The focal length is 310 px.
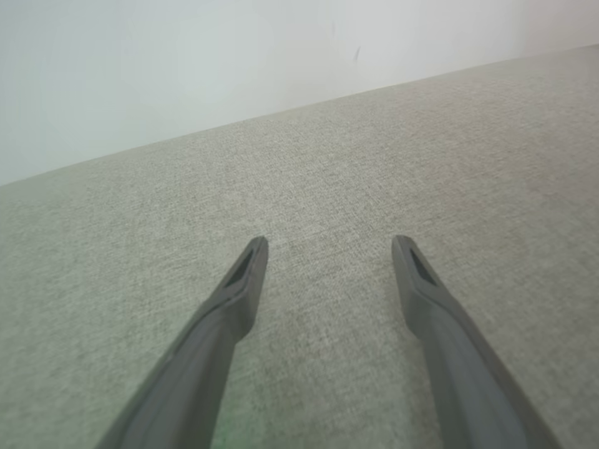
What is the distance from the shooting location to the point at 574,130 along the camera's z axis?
6.57 inches

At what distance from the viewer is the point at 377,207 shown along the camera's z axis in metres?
0.14

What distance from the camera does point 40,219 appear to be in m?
0.19

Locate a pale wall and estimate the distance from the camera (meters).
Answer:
(176, 75), 0.406 meters

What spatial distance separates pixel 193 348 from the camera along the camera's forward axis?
68mm

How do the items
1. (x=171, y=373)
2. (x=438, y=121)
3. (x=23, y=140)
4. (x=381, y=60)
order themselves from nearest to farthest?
(x=171, y=373) < (x=438, y=121) < (x=23, y=140) < (x=381, y=60)

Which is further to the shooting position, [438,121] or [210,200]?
[438,121]

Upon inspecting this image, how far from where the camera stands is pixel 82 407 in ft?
0.31

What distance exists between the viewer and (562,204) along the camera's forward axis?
4.83 inches

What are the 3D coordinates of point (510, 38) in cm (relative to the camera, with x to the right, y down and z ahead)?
(38.0, -33.7, 51.7)

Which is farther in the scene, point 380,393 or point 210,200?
point 210,200

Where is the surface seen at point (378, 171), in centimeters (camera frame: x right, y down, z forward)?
(4.3, -2.9, 16.4)

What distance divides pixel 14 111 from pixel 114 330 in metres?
0.41

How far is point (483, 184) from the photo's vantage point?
0.14 metres

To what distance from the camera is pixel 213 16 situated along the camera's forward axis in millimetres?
381

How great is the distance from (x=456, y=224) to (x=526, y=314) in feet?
0.15

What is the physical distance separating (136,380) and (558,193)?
18.6 cm

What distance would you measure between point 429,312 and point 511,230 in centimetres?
7.1
